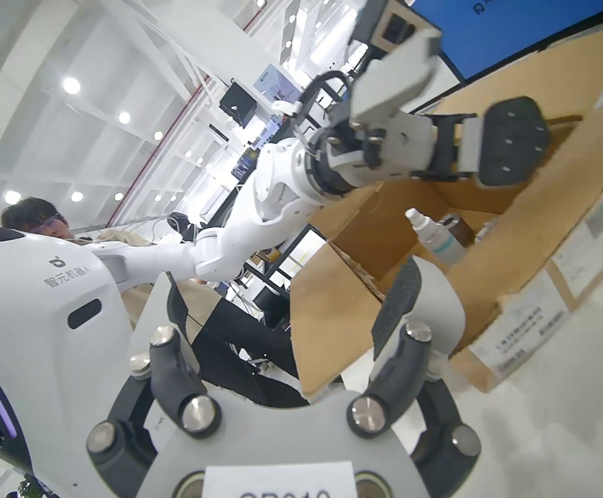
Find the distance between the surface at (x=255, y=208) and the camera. 33.6 centimetres
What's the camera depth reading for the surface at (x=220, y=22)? 331.4 centimetres
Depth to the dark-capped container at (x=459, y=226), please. 36.1 centimetres
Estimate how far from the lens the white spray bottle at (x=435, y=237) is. 32.2 centimetres
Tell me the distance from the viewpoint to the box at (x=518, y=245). 17.1 centimetres
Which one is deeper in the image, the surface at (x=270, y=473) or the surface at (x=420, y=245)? the surface at (x=420, y=245)
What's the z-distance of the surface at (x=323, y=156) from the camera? 21.9 centimetres
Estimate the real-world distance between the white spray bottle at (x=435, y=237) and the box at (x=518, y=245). 15.3 centimetres
